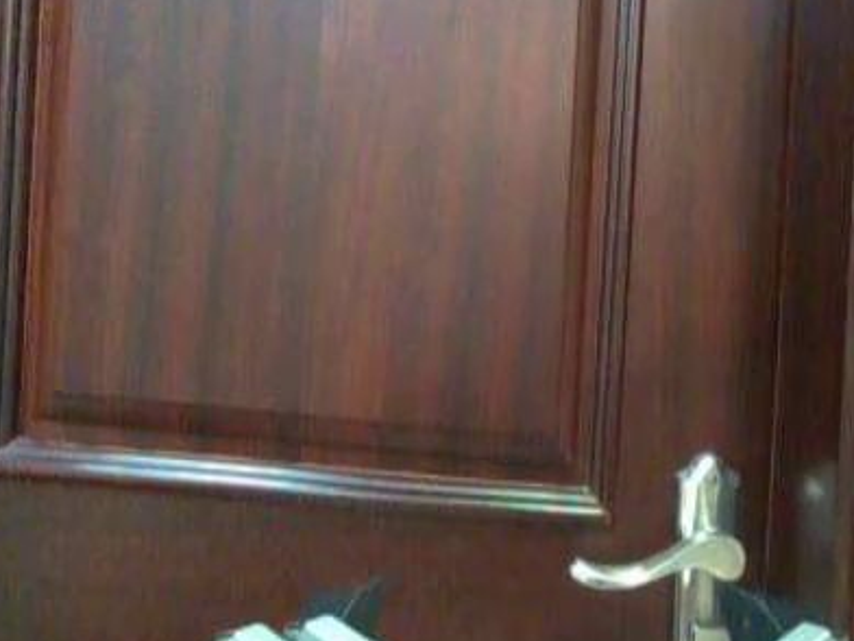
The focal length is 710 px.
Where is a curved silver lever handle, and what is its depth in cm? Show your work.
Position in the image: (713, 552)
Opposite edges: (571, 569), (742, 554)
Span in the image = √((742 - 571)² + (569 - 554)²) = 172 px
Actual span ≈ 12.2 cm
Distance from the camera = focal length × actual span / span in the image = 710 × 12.2 / 172 = 50.4 cm
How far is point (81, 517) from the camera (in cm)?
49.2
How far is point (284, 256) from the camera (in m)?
0.507
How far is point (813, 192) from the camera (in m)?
0.473
